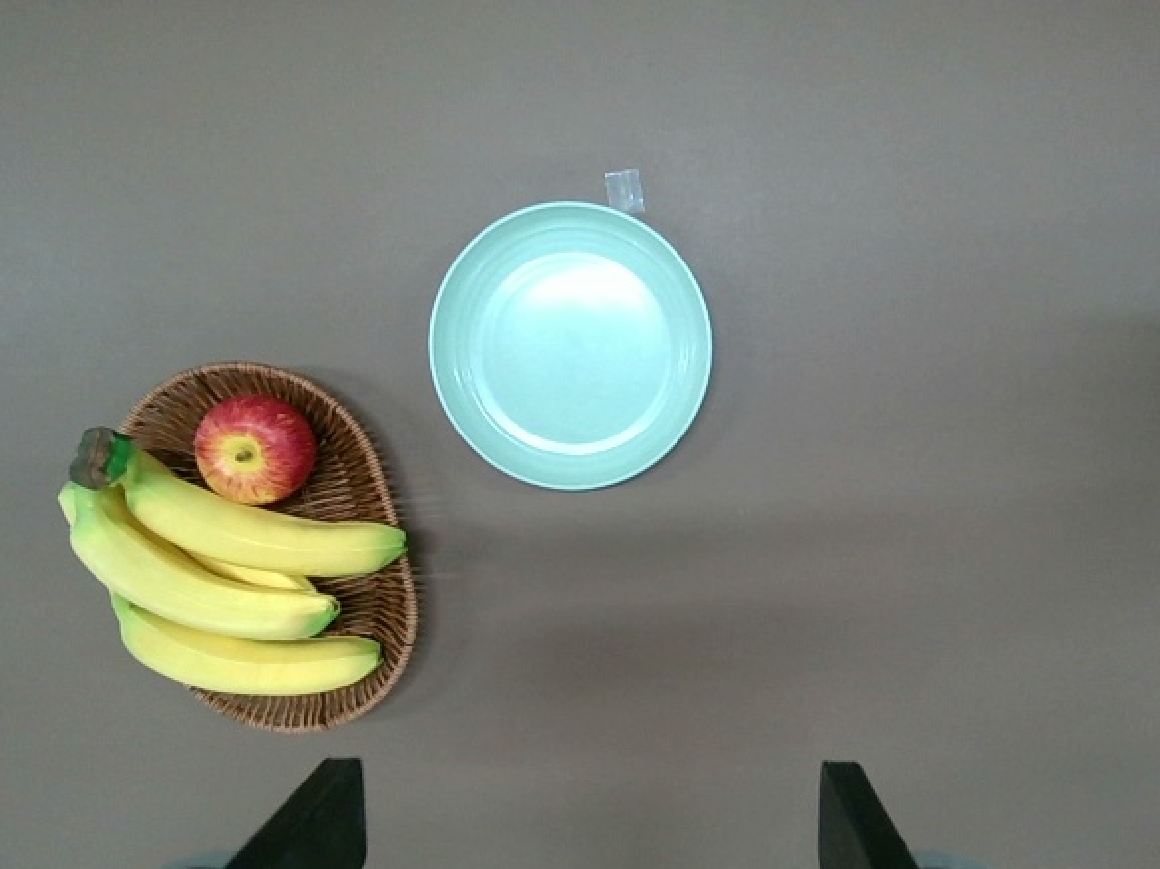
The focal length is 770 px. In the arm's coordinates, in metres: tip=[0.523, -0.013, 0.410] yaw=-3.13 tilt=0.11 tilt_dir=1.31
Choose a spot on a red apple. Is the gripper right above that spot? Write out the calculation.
Red apple: at (253, 442)
Spot straight below the gripper: (644, 465)
Gap right in the picture ≈ -0.257 m
Gap up in the picture ≈ 0.028 m
Picture right, in the arm's axes = (cos(yaw), sin(yaw)) = (cos(-3.13), sin(-3.13)) = (-1.000, -0.012)
Picture up, in the arm's axes = (-sin(yaw), cos(yaw)) = (0.012, -1.000)
Move = gap right × picture right + gap up × picture up = -0.257 × (-1.000, -0.012) + 0.028 × (0.012, -1.000) = (0.257, -0.025) m
Target = tip + move = (0.523, -0.013) + (0.257, -0.025) = (0.780, -0.038) m
Distance to move = √(0.257² + (-0.025)²) = 0.258 m
Lined up (within 0.02 m)? 0.258 ≥ 0.02, so no
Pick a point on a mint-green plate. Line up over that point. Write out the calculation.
Mint-green plate: at (568, 329)
Spot straight below the gripper: (644, 465)
Gap right in the picture ≈ -0.053 m
Gap up in the picture ≈ 0.097 m
Picture right, in the arm's axes = (cos(yaw), sin(yaw)) = (cos(-3.13), sin(-3.13)) = (-1.000, -0.012)
Picture up, in the arm's axes = (-sin(yaw), cos(yaw)) = (0.012, -1.000)
Move = gap right × picture right + gap up × picture up = -0.053 × (-1.000, -0.012) + 0.097 × (0.012, -1.000) = (0.054, -0.096) m
Target = tip + move = (0.523, -0.013) + (0.054, -0.096) = (0.577, -0.109) m
Distance to move = √(0.054² + (-0.096)²) = 0.110 m
Lined up before moving (within 0.02 m)? 0.110 ≥ 0.02, so no
